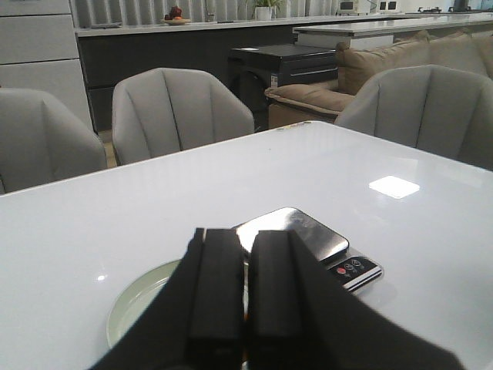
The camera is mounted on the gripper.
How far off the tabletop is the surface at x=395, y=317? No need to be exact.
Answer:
It's 0 centimetres up.
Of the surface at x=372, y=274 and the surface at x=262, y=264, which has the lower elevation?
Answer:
It's the surface at x=372, y=274.
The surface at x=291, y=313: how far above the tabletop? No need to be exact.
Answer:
It's 29 centimetres up.
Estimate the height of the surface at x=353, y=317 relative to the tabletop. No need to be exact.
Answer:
Its height is 30 centimetres.
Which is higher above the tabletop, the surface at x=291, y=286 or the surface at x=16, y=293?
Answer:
It's the surface at x=291, y=286.
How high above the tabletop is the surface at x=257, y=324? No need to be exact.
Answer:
Its height is 29 centimetres.
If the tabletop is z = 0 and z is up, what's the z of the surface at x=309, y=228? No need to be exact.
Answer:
Its height is 4 centimetres.
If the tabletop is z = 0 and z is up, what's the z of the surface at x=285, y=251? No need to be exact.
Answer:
It's 29 centimetres up.
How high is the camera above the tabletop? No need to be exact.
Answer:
The camera is at 35 centimetres.
